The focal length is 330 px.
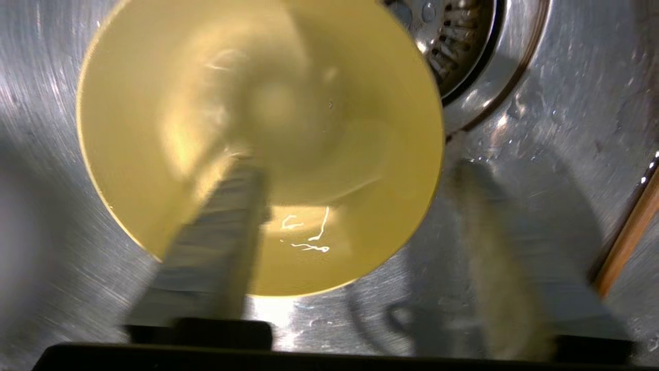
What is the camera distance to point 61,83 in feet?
0.51

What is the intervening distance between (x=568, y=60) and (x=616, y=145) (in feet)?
0.17

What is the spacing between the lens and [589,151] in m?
0.16

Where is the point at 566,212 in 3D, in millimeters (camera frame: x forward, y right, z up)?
(172, 123, -13)

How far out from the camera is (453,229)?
7.07 inches

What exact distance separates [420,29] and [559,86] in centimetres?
6.7

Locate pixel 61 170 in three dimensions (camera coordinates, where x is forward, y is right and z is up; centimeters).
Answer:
(17.4, -14.3, 0.8)

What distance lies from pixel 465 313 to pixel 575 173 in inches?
3.98

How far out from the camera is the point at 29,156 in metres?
0.17

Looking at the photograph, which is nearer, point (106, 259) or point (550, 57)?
point (550, 57)

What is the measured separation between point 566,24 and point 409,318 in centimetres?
17.3

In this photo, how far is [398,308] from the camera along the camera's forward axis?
206mm

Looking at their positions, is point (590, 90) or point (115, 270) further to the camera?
point (115, 270)

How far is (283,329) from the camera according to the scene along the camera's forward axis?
0.21 meters

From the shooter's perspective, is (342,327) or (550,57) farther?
(342,327)

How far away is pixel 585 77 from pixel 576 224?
0.08 meters

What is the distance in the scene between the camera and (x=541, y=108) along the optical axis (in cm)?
14.8

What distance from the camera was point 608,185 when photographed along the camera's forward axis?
16.4 centimetres

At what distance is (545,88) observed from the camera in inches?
5.69

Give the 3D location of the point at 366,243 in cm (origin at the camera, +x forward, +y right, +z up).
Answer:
(13.3, 1.4, -2.3)

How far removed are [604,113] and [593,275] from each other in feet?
0.32
